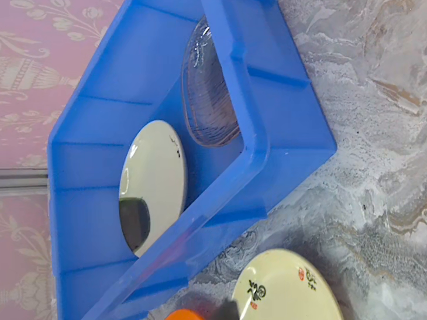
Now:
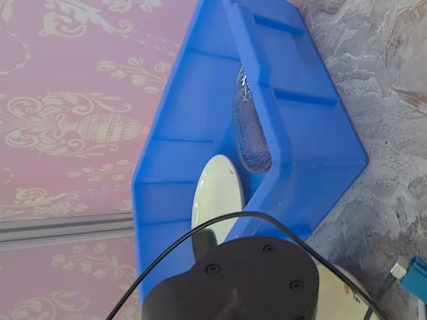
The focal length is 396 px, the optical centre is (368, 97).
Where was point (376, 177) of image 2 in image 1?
[343, 166]
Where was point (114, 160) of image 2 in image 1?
[20, 110]
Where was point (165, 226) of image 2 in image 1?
[88, 192]
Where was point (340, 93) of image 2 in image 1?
[310, 74]
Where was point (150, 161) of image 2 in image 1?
[73, 119]
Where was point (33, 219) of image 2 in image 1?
out of view
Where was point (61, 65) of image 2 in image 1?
out of view
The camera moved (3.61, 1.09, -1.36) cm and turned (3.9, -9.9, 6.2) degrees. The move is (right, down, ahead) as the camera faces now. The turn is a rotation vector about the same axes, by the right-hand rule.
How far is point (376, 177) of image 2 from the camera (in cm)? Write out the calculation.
In image 1: (343, 166)
Lens distortion: small, but non-square pixels can throw off triangulation
Depth by eye ~ 33.8 cm
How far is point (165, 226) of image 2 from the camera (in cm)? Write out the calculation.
In image 1: (88, 192)
Lens distortion: small, but non-square pixels can throw off triangulation
Depth by eye ~ 55.0 cm
